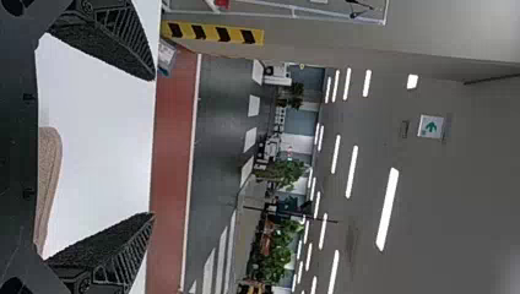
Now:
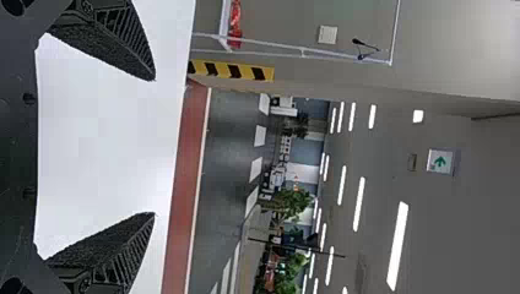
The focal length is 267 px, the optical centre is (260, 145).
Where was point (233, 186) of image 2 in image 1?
[228, 157]
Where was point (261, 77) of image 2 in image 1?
[251, 40]
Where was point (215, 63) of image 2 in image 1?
[202, 25]
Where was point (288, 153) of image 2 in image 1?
[283, 124]
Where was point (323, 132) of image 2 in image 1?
[318, 103]
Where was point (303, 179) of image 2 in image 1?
[298, 149]
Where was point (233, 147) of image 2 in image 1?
[226, 117]
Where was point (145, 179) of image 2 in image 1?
[118, 130]
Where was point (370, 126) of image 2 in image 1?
[365, 94]
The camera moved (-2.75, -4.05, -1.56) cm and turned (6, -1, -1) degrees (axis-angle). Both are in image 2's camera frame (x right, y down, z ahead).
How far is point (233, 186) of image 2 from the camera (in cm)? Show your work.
In image 1: (228, 157)
Lens distortion: small
With the camera's turn undone = (228, 157) rotated by (-6, 1, 1) degrees = (232, 185)
Disparity in x = 232 - 233 = -1 px, too small to triangulate
Estimated depth: about 496.7 cm
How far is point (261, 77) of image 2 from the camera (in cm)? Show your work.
In image 1: (251, 40)
Lens distortion: small
With the camera's turn undone = (251, 40) rotated by (-6, 1, 1) degrees = (257, 71)
Disparity in y = 71 - 77 = -6 px, too small to triangulate
Estimated depth: about 204.9 cm
